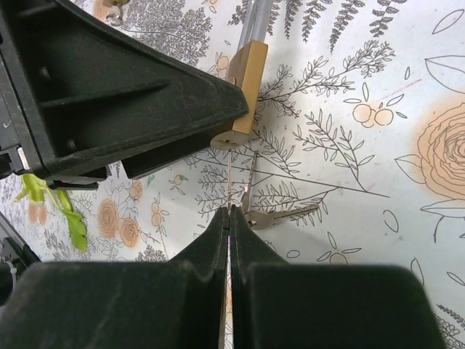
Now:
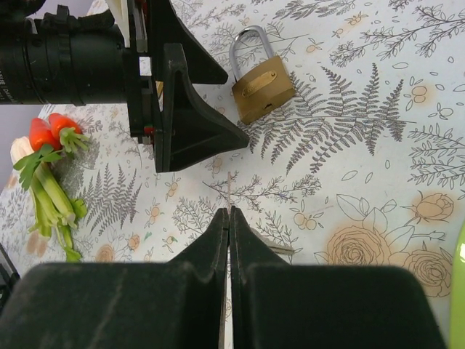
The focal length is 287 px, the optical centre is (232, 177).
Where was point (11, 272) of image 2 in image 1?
[22, 244]
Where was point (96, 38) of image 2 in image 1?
out of view
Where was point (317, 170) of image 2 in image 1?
[383, 30]
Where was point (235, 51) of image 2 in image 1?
out of view
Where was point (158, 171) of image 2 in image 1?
moved
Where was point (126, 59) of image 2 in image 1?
out of view
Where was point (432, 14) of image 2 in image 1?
out of view
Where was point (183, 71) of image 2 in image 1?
moved
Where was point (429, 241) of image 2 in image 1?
out of view
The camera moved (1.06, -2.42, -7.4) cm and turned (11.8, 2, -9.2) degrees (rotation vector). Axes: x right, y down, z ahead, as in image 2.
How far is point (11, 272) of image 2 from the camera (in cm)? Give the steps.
Match in image 1: (22, 244)
Lens distortion: small
With the camera's turn undone = (22, 244) rotated by (-11.8, -2, 9.2) degrees = (-21, 273)
Parallax in x = -21 - 11 = -32 px
Pixels from centre = -21 - 232 = -253 px
Depth = (focal length * move right - pixels from centre * move ahead) / parallax = (287 * 1.06 - (-253) * (-7.4)) / (-32) = (304.22 - 1872.2) / (-32) = -1567.98 / (-32) = 49.0 cm
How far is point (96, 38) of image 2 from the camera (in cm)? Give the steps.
Match in image 1: out of view, so can't triangulate
Depth: about 18.8 cm
